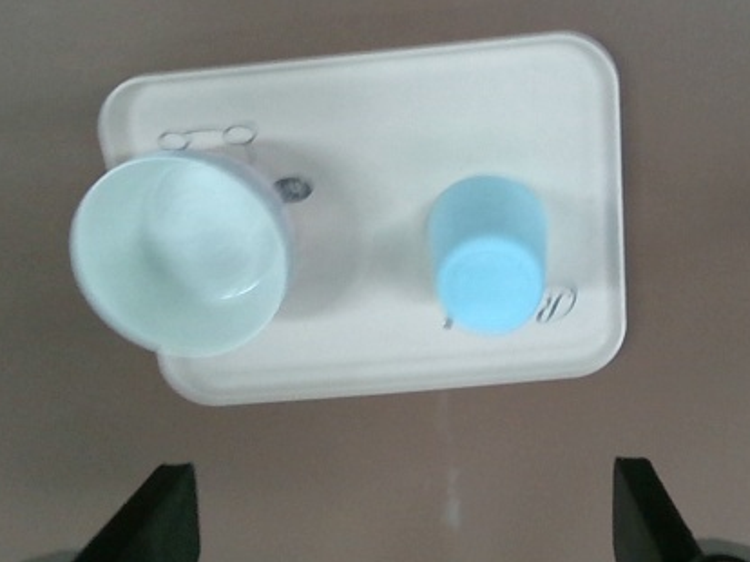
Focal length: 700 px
Query: Is the tray seen at x=410, y=118 within 39mm of the gripper's line of approach?
1: Yes
2: No
Result: 2: No
Query: How far above or below the gripper's pointing line does the pale upright cup seen at x=178, y=254 sit in the in-hand camera, in mm?
Result: 10mm up
Query: Suppose you drive the end effector forward by 130mm. Would you still come up short of the pale upright cup seen at x=178, y=254?
1: Yes
2: No
Result: 1: Yes
Query: Approach-axis distance from fingertips to the tray seen at x=410, y=118, please.
1: 263mm
2: 445mm
3: 155mm
Result: 1: 263mm
Query: In this picture, the pale upright cup seen at x=178, y=254 is left of the gripper or right?
1: left
2: right
Result: 1: left
